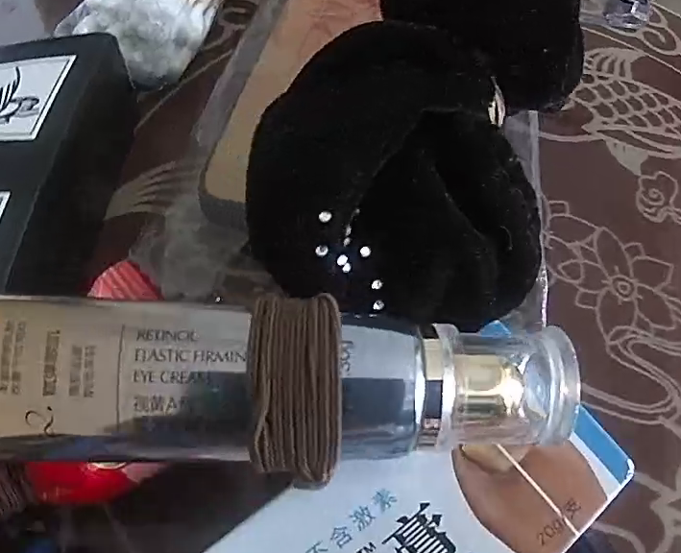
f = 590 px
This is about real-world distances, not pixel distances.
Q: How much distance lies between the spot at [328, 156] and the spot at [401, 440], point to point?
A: 4.8 centimetres
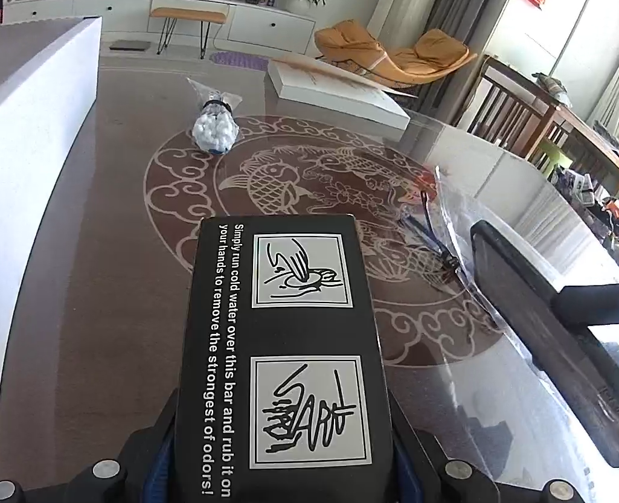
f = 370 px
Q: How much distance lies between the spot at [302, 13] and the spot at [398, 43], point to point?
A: 75.6 centimetres
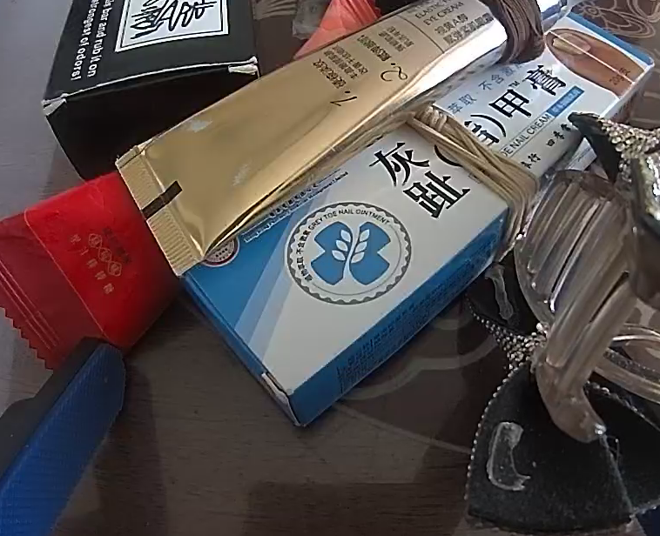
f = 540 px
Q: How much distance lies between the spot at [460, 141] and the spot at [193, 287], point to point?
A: 6.7 centimetres
